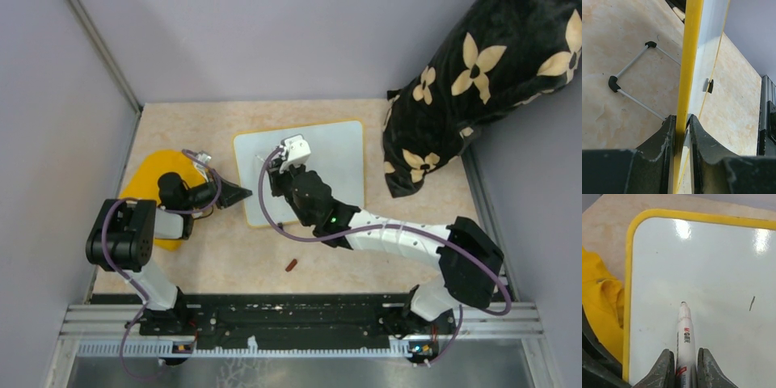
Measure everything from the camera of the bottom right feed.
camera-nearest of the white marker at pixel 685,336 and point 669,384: point 669,384
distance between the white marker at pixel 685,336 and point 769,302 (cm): 7.6
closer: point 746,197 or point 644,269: point 644,269
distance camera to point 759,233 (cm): 20.2
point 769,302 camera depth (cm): 20.9
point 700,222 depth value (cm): 21.7
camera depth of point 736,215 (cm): 62.4
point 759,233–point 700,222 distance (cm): 4.2
